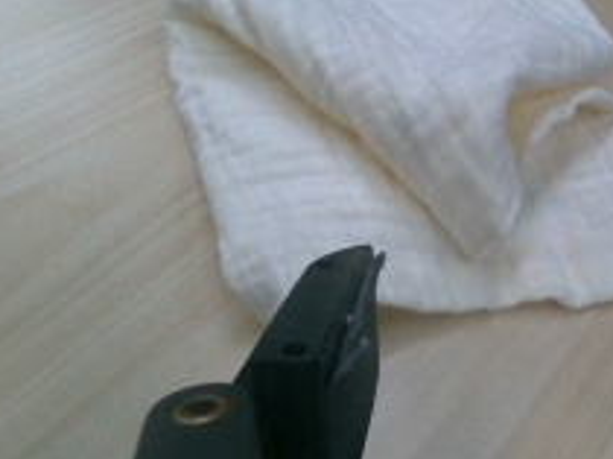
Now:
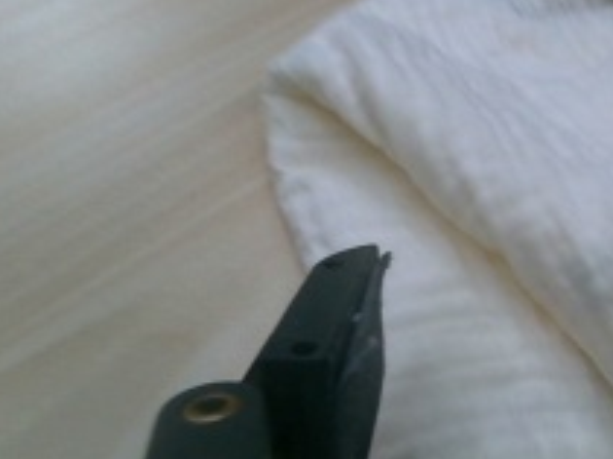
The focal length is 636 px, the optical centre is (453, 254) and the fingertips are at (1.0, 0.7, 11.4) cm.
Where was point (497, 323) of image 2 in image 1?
[349, 179]
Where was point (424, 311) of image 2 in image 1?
[286, 170]
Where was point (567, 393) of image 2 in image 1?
[409, 235]
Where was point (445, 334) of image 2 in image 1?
[302, 185]
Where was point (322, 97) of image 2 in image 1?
[209, 14]
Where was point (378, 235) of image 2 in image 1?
[256, 121]
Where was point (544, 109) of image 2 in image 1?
[399, 23]
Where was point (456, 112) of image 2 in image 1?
[314, 14]
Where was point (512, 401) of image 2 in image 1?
[354, 232]
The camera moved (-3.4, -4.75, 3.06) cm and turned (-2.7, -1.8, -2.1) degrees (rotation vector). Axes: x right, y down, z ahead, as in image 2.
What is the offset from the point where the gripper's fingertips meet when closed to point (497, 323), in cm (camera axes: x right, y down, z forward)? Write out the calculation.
Match in image 1: (349, 179)
Lens distortion: small
Without the rotation = (349, 179) rotated by (2.7, 1.8, 2.1) degrees = (372, 145)
Parallax in y = 145 - 323 = -178 px
Pixels from centre = 145 - 254 = -109 px
Depth = (focal length * move down - pixels from centre * move ahead) / parallax = (636 * (-4.75) - (-109) * 3.06) / (-178) = (-3021 - (-333.54)) / (-178) = -2687.46 / (-178) = 15.1 cm
Right of the camera = (x - centre x) * depth / focal length = (497 - 453) * 15.1 / 636 = 1.0 cm
Down from the camera = (y - centre y) * depth / focal length = (323 - 254) * 15.1 / 636 = 1.6 cm
Offset = (right, down, depth) - fingertips = (1.0, 1.6, 15.1) - (1.0, 0.7, 11.4) = (0.0, 0.9, 3.7) cm
Would closing now pinch that exact spot? no
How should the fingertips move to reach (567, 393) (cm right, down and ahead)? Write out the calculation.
Match in image 1: (409, 235)
Lens distortion: small
Without the rotation = (409, 235) rotated by (2.7, 1.8, 2.1) degrees = (430, 204)
Parallax in y = 204 - 393 = -189 px
Pixels from centre = 204 - 254 = -50 px
Depth = (focal length * move down - pixels from centre * move ahead) / parallax = (636 * (-4.75) - (-50) * 3.06) / (-189) = (-3021 - (-153)) / (-189) = -2868 / (-189) = 15.2 cm
Right of the camera = (x - centre x) * depth / focal length = (567 - 453) * 15.2 / 636 = 2.7 cm
Down from the camera = (y - centre y) * depth / focal length = (393 - 254) * 15.2 / 636 = 3.3 cm
Offset = (right, down, depth) - fingertips = (2.7, 3.3, 15.2) - (1.0, 0.7, 11.4) = (1.7, 2.6, 3.8) cm
Would closing now pinch that exact spot? no
